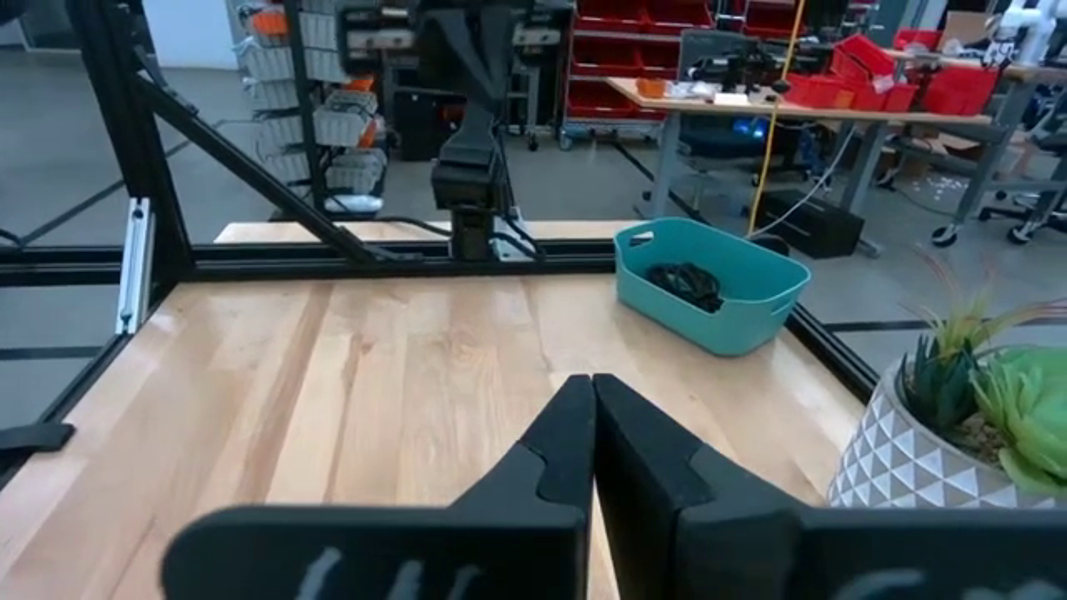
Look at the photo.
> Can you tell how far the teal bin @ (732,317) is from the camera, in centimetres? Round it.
About 54 cm
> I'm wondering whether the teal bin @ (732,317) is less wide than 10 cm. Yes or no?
No
